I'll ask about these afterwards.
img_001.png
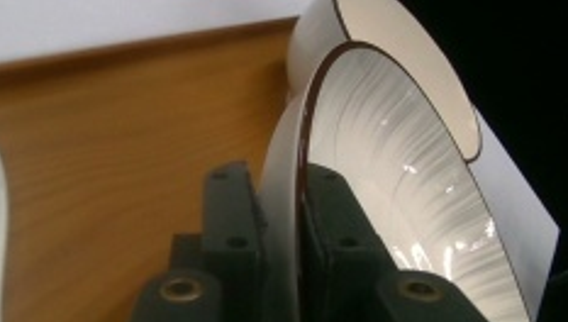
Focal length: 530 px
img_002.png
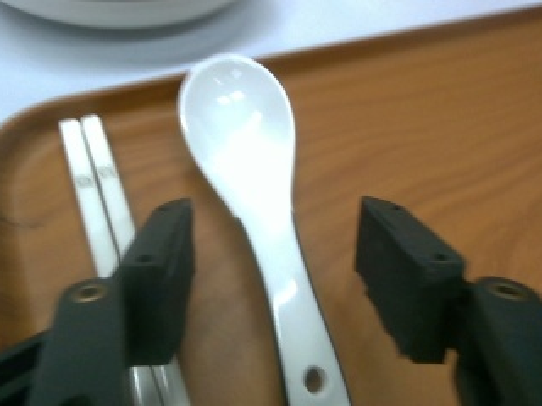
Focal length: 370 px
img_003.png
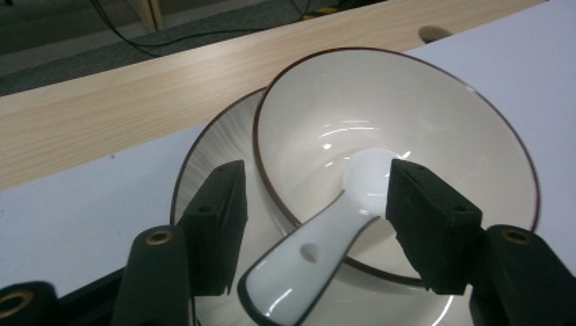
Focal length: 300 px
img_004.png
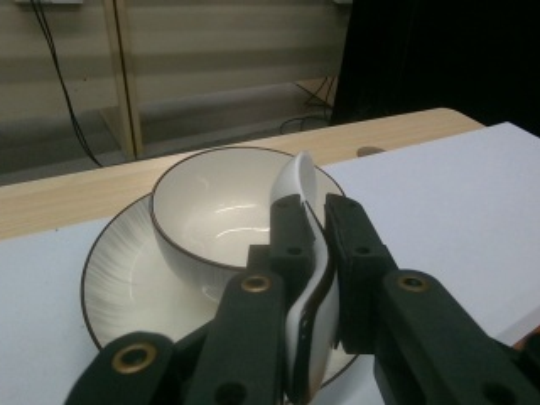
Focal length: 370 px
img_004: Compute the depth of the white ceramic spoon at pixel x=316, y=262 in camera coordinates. 8cm
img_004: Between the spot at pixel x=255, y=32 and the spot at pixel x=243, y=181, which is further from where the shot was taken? The spot at pixel x=255, y=32
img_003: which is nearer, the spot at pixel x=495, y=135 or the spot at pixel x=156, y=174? The spot at pixel x=495, y=135
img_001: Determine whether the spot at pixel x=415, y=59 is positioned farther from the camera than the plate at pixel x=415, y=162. Yes
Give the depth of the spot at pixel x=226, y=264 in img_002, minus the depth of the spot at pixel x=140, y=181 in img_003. -5cm
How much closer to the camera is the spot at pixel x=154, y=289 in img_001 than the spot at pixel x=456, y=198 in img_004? 30cm
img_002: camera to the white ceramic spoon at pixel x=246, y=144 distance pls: 14cm
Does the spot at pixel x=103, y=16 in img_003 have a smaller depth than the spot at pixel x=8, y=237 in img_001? No
